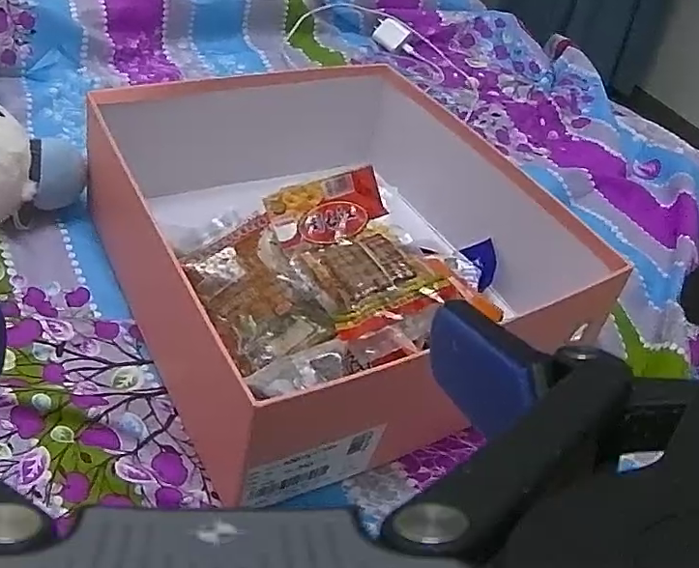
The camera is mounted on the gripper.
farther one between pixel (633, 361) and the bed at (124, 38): bed at (124, 38)
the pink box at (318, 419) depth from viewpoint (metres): 0.39
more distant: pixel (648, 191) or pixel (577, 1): pixel (577, 1)
